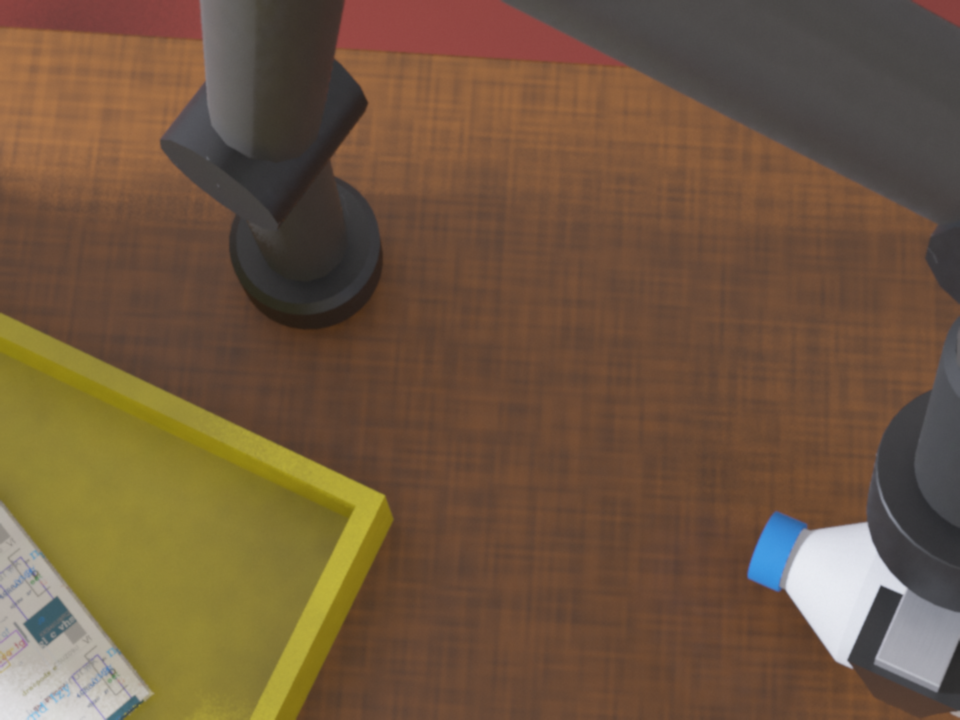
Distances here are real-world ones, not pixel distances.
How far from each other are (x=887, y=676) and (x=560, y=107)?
0.346 meters

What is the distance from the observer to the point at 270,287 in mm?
654

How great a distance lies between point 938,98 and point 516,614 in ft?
1.296

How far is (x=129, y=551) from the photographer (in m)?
0.657

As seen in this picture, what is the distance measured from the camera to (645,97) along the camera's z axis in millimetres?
716

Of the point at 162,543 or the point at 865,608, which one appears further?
the point at 162,543

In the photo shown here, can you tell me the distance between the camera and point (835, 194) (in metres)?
0.705

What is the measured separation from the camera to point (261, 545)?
0.658m

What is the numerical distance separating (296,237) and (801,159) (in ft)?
0.867

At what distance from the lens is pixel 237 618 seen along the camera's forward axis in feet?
2.132

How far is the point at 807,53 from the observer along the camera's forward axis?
0.302 m

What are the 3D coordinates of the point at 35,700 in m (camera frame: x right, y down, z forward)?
(-0.195, 0.149, 0.631)

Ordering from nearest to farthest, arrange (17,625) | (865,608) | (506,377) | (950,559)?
(950,559) → (865,608) → (17,625) → (506,377)

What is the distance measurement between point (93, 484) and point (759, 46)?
45.0 centimetres

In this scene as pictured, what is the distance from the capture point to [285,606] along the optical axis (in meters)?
0.651

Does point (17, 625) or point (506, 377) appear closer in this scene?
point (17, 625)

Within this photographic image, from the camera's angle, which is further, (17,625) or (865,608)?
(17,625)

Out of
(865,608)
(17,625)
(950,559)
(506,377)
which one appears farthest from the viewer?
(506,377)

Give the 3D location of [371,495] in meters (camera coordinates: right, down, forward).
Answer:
(-0.045, 0.056, 0.591)

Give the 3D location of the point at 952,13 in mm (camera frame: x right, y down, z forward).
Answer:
(532, -390, 1621)

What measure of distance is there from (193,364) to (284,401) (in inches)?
1.85

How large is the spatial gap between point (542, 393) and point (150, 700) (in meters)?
0.226

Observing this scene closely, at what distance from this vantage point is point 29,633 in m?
0.638
